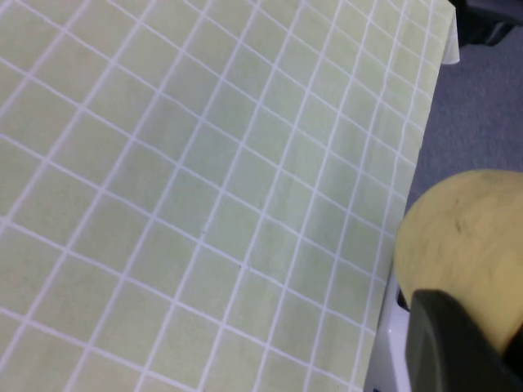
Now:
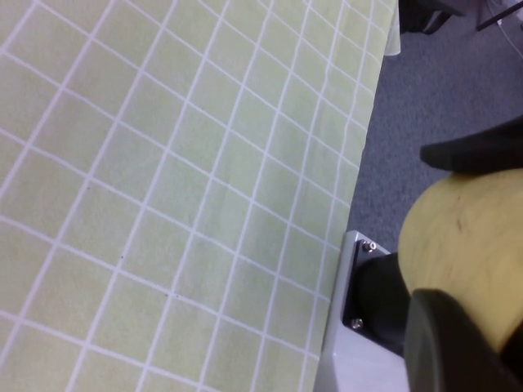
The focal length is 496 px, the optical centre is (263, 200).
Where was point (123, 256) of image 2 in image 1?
[205, 231]
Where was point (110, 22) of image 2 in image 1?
[196, 37]
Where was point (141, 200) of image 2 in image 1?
[220, 185]
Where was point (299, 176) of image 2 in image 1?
[358, 171]
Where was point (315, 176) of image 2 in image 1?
[373, 172]
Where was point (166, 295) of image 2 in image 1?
[239, 266]
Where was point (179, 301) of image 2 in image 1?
[250, 273]
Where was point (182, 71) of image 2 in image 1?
[255, 78]
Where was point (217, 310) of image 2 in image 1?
[283, 283]
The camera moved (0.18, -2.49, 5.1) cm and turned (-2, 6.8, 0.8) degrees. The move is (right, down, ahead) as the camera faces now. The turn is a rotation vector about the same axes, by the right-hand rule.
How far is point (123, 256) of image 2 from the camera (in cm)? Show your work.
In image 1: (205, 231)
Lens distortion: small
Corrected for the turn = (205, 231) rotated by (2, -6.8, -0.8) degrees = (145, 215)
Disparity in y = 215 - 256 = -41 px
Pixels from centre = 215 - 200 = 15 px
Depth = (focal length * move down - pixels from centre * move ahead) / disparity = (496 * (-2.49) - 15 * 5.1) / (-41) = (-1235.04 - 76.5) / (-41) = -1311.54 / (-41) = 32.0 cm
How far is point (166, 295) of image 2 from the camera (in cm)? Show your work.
In image 1: (239, 266)
Lens distortion: small
Corrected for the turn = (239, 266) rotated by (2, -6.8, -0.8) degrees = (180, 250)
Disparity in y = 250 - 295 = -45 px
Pixels from centre = 250 - 200 = 50 px
Depth = (focal length * move down - pixels from centre * move ahead) / disparity = (496 * (-2.49) - 50 * 5.1) / (-45) = (-1235.04 - 255) / (-45) = -1490.04 / (-45) = 33.1 cm
